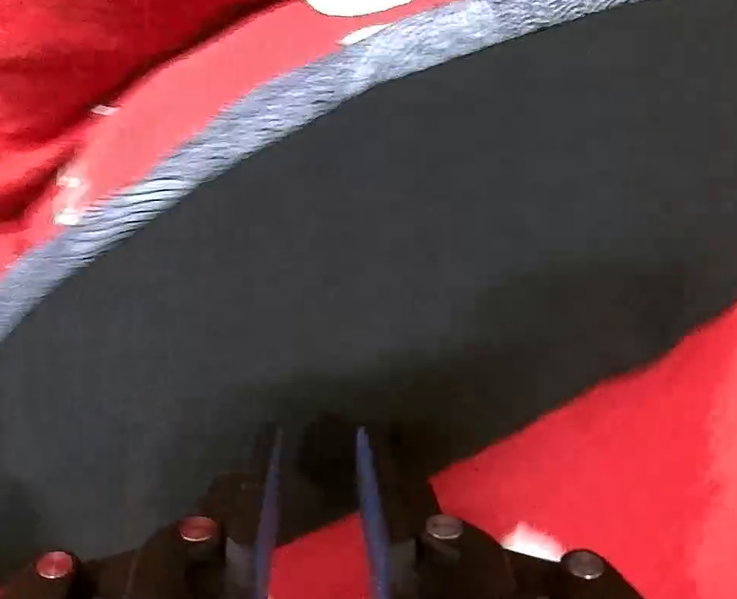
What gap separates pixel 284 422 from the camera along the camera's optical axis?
0.543 ft

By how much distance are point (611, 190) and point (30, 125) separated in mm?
333

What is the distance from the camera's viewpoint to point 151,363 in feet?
0.620

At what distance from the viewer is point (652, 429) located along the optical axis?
0.452ft

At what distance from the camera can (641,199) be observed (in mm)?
146

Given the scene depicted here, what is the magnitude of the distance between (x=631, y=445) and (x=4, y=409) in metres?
0.326

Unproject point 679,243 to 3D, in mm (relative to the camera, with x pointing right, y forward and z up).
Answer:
(111, 140, 21)

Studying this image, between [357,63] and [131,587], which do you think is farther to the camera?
[357,63]

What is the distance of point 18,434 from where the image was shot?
21.2cm

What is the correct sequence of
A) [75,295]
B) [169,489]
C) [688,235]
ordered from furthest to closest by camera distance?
1. [75,295]
2. [169,489]
3. [688,235]

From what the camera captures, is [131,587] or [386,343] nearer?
[131,587]

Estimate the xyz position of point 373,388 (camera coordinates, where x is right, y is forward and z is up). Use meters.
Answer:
(0.002, 0.159, -0.030)

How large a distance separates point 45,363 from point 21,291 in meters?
0.049

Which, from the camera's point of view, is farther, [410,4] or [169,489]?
[410,4]

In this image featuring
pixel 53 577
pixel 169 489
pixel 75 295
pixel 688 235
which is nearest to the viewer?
pixel 53 577

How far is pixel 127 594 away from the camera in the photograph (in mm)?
56

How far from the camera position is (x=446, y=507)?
0.493 ft

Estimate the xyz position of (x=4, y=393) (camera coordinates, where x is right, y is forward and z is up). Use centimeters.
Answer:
(-22.4, 22.5, -5.7)

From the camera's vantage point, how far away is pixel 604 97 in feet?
0.508

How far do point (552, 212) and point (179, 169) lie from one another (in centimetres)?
15.3

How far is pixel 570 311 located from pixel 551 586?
98mm

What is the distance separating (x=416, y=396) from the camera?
0.155 meters

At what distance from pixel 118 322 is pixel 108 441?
0.187 ft
